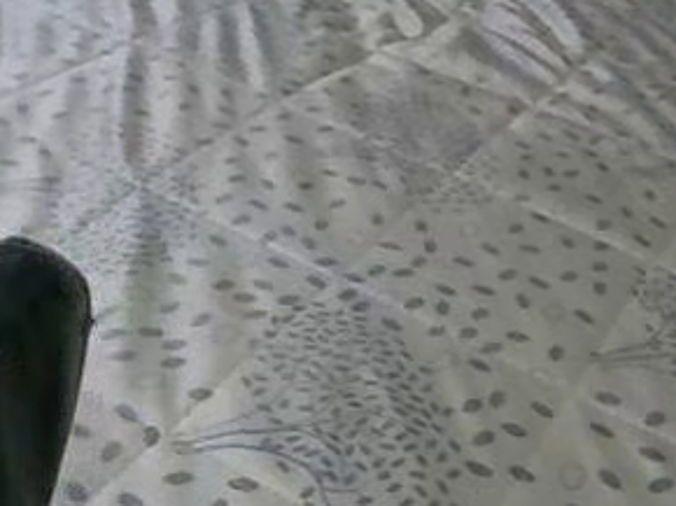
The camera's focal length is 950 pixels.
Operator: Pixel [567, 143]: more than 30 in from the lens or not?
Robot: no
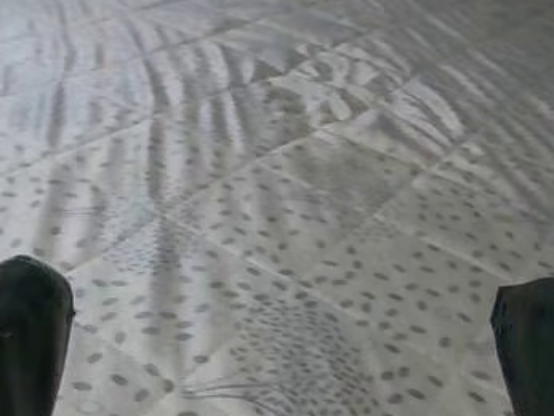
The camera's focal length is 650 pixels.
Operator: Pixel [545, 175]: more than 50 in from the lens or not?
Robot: no
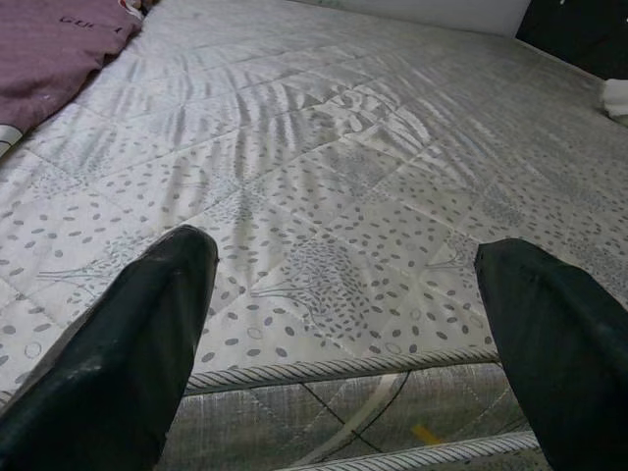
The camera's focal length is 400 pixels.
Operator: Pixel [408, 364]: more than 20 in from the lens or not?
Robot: no
